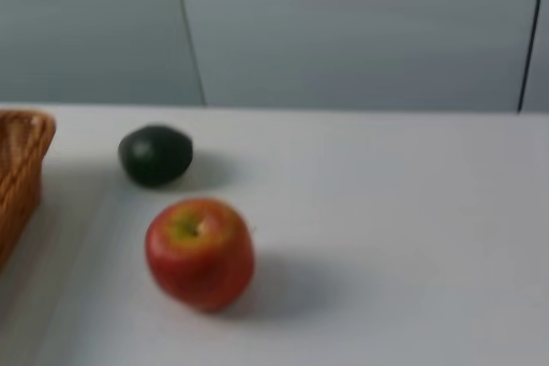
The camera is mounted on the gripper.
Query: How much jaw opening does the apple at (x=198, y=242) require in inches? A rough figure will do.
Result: 3 inches
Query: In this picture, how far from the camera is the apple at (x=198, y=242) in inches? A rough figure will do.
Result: 18 inches
